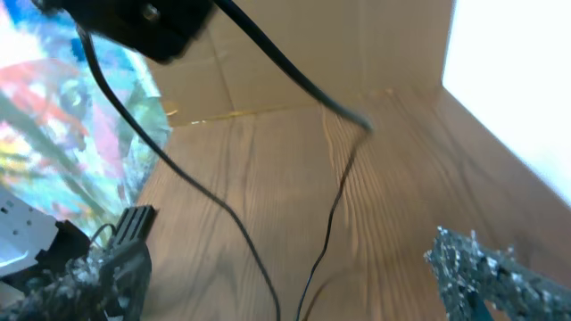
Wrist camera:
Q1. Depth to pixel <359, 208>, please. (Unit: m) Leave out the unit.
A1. 0.53

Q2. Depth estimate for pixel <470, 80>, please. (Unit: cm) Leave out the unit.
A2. 69

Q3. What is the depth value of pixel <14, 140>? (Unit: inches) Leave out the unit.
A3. 33

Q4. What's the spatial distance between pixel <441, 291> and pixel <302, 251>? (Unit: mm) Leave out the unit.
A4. 409

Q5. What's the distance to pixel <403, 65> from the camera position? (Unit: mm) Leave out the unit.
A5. 797

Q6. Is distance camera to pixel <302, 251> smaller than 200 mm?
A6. Nope.

